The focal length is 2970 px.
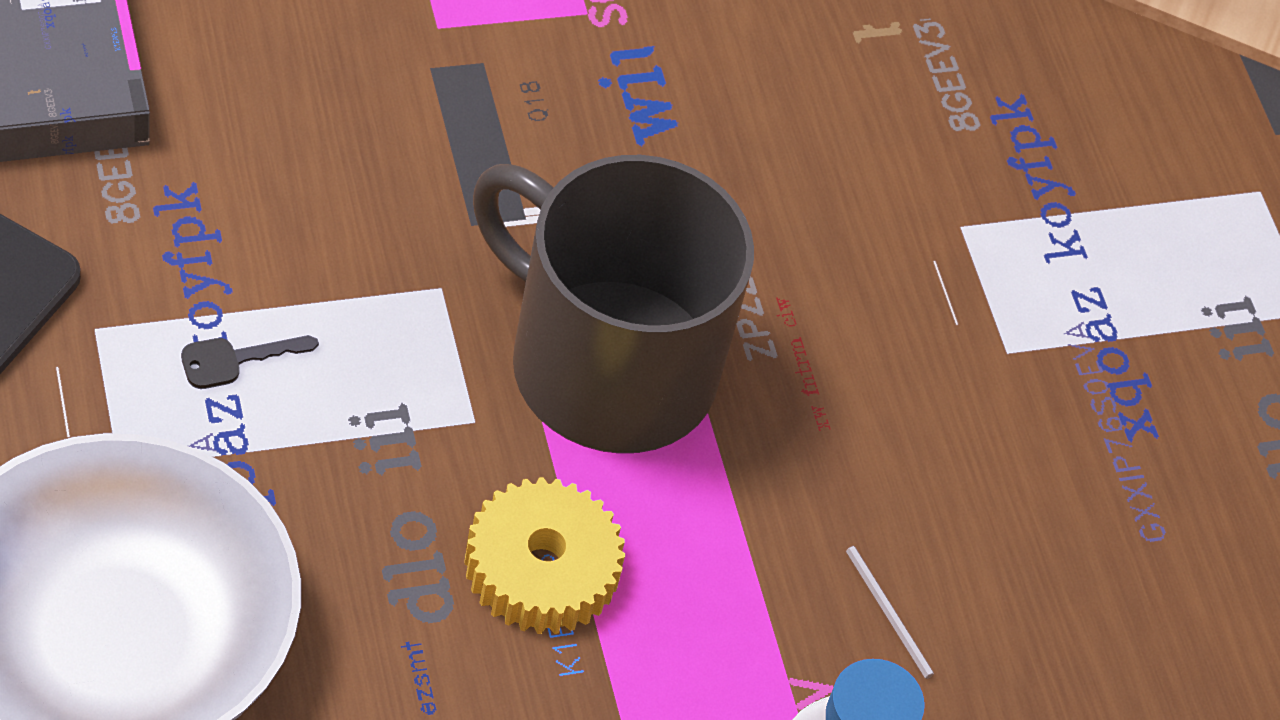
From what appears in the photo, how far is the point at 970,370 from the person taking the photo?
47.49 inches

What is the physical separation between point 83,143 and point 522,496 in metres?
0.241

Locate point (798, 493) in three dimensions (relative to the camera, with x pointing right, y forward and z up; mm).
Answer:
(62, 1161, -52)

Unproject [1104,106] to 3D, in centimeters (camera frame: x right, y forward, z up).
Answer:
(20.3, 129.7, 11.1)

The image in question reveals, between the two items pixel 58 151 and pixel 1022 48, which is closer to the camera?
pixel 58 151

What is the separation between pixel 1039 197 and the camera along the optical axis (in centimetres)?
126.3

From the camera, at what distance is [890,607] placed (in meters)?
1.133

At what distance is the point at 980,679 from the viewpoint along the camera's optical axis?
3.691ft

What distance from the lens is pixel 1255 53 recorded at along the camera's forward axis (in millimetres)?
1322

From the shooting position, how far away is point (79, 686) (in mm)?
1067

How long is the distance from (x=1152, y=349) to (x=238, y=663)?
40.5 cm

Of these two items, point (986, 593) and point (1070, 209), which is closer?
point (986, 593)

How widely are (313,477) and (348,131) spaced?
0.558ft

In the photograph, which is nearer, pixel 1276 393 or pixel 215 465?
pixel 215 465

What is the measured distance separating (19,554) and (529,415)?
20.5cm

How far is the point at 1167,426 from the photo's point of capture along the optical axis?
1204 mm

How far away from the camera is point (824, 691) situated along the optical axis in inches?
43.81
